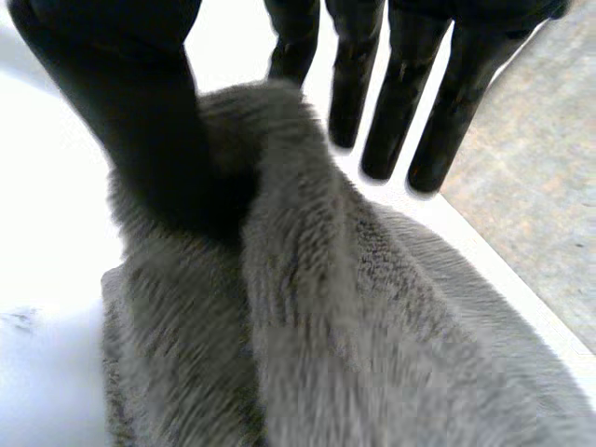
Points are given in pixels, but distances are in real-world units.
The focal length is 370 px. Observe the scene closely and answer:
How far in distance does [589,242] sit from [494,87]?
376 mm

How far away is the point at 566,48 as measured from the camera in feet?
2.186

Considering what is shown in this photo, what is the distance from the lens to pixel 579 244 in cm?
56.5

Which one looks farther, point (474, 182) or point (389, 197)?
point (474, 182)

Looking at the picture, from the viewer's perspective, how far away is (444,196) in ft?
2.587

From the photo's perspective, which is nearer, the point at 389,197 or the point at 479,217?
the point at 389,197

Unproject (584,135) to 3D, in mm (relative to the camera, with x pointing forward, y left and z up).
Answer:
(603, -481, 141)

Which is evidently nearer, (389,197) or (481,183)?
(389,197)

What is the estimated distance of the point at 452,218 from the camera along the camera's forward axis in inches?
26.29

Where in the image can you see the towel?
(317, 318)

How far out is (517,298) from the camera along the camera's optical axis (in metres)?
0.510

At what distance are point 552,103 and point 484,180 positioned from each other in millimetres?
173

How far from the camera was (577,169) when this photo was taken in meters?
0.597

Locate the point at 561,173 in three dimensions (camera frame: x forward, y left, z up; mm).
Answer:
(616, -451, 79)

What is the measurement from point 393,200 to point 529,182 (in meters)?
0.306

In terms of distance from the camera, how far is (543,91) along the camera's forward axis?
0.678 meters

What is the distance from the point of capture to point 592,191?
1.875 feet

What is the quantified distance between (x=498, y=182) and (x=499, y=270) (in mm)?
210
